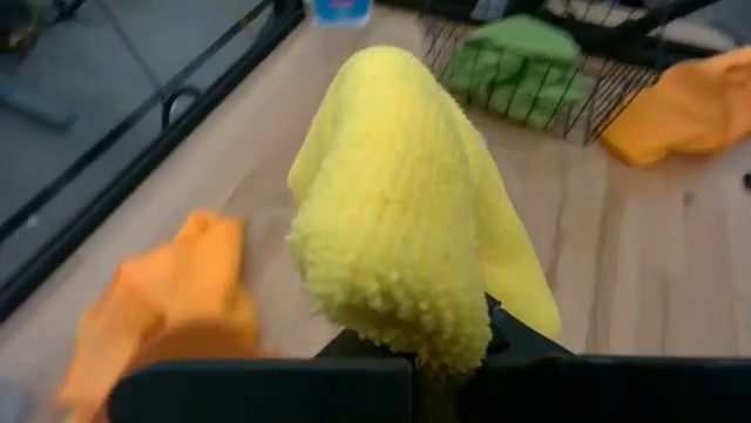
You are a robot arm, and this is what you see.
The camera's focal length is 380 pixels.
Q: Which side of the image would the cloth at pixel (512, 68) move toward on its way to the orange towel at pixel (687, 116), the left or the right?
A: Right.
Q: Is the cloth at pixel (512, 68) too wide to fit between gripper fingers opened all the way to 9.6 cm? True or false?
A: True.
